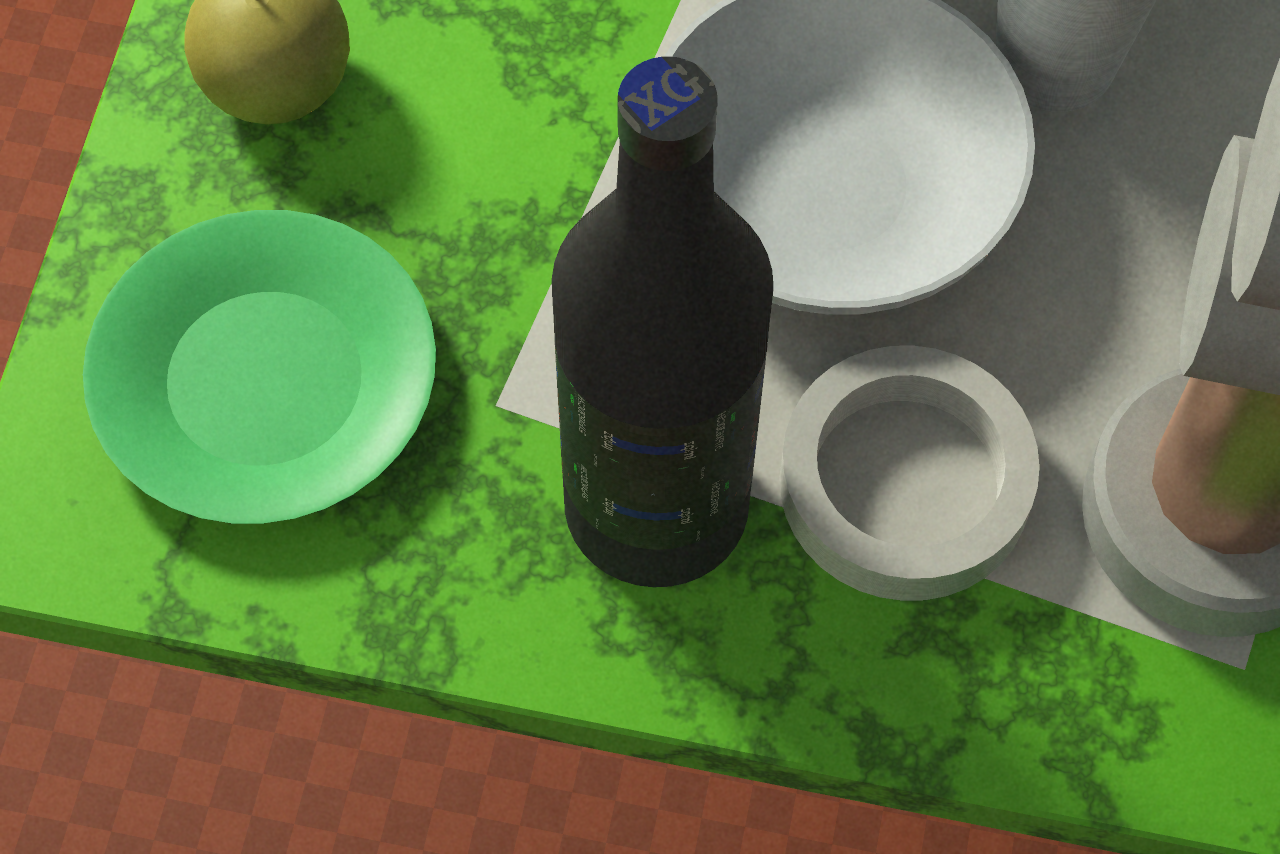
(1) Who is nearer to the camera, the bottle seen at 660,344 or point 787,488?
Solution: bottle seen at 660,344
(2) Which is nearer in depth, point 939,161 or point 554,762?
Solution: point 939,161
(3) Camera-to-bowl seen at 863,143 range in cm? Just the number.
Solution: 107.7
(4) Find the distance between the plate seen at 259,366 and the camera. (Unit: cm) Just the number.
Solution: 103.0
(5) the depth at point 730,199 in cm? Just the number.
Solution: 106.4
(6) From this vantage point, how far off is point 867,279 in cm? Just the number.
Solution: 104.4
(7) Tell me the distance between the camera and point 344,365. (Unit: cm) Just the number.
Solution: 103.0
